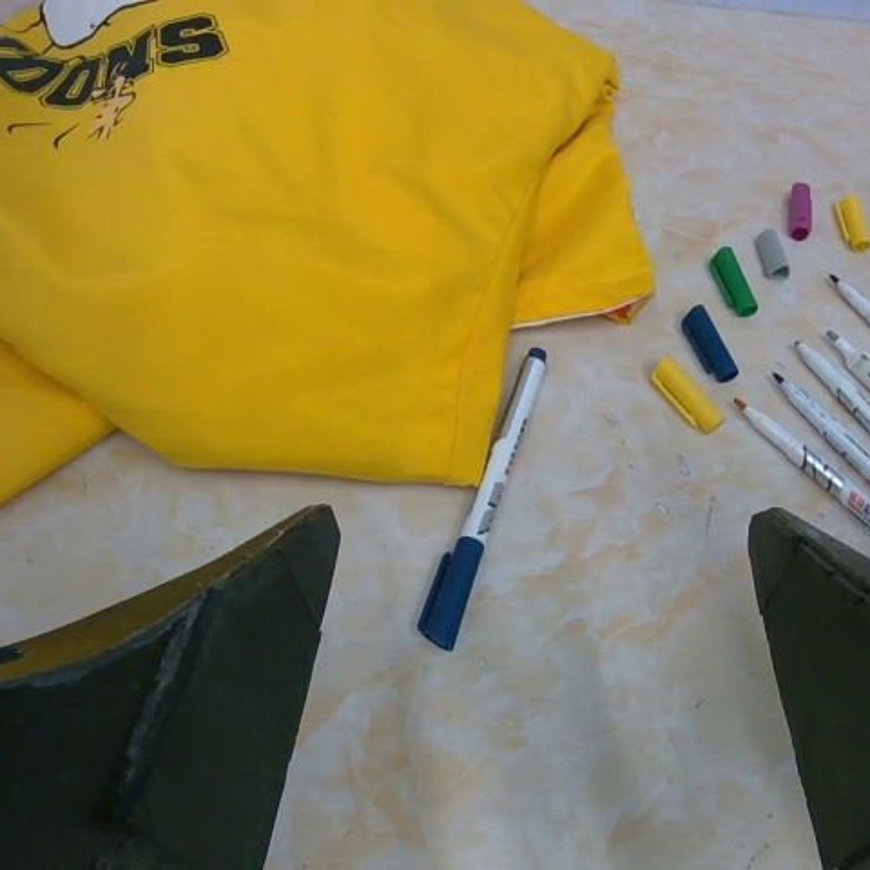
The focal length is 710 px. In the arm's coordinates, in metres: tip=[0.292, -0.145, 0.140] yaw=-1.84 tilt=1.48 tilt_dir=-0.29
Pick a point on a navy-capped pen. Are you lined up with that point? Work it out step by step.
Navy-capped pen: at (441, 620)
Spot straight below the gripper: (469, 687)
Gap right in the picture ≈ -0.013 m
Gap up in the picture ≈ 0.019 m
Picture right, in the arm's axes = (cos(yaw), sin(yaw)) = (cos(-1.84), sin(-1.84)) = (-0.266, -0.964)
Picture up, in the arm's axes = (-sin(yaw), cos(yaw)) = (0.964, -0.266)
Move = gap right × picture right + gap up × picture up = -0.013 × (-0.266, -0.964) + 0.019 × (0.964, -0.266) = (0.022, 0.007) m
Goal = tip + move = (0.292, -0.145) + (0.022, 0.007) = (0.314, -0.138) m
Distance to move = √(0.022² + 0.007²) = 0.023 m
Lined up (within 0.02 m)? 0.023 ≥ 0.02, so no
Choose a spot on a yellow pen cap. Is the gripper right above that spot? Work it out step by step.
Yellow pen cap: at (850, 218)
Spot straight below the gripper: (469, 687)
Gap right in the picture ≈ 0.215 m
Gap up in the picture ≈ 0.291 m
Picture right, in the arm's axes = (cos(yaw), sin(yaw)) = (cos(-1.84), sin(-1.84)) = (-0.266, -0.964)
Picture up, in the arm's axes = (-sin(yaw), cos(yaw)) = (0.964, -0.266)
Move = gap right × picture right + gap up × picture up = 0.215 × (-0.266, -0.964) + 0.291 × (0.964, -0.266) = (0.223, -0.285) m
Goal = tip + move = (0.292, -0.145) + (0.223, -0.285) = (0.515, -0.430) m
Distance to move = √(0.223² + (-0.285)²) = 0.362 m
Lined up (within 0.02 m)? 0.362 ≥ 0.02, so no
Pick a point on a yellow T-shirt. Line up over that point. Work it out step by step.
Yellow T-shirt: at (260, 231)
Spot straight below the gripper: (469, 687)
Gap right in the picture ≈ -0.097 m
Gap up in the picture ≈ 0.144 m
Picture right, in the arm's axes = (cos(yaw), sin(yaw)) = (cos(-1.84), sin(-1.84)) = (-0.266, -0.964)
Picture up, in the arm's axes = (-sin(yaw), cos(yaw)) = (0.964, -0.266)
Move = gap right × picture right + gap up × picture up = -0.097 × (-0.266, -0.964) + 0.144 × (0.964, -0.266) = (0.165, 0.055) m
Goal = tip + move = (0.292, -0.145) + (0.165, 0.055) = (0.457, -0.090) m
Distance to move = √(0.165² + 0.055²) = 0.174 m
Lined up before moving (within 0.02 m)? 0.174 ≥ 0.02, so no
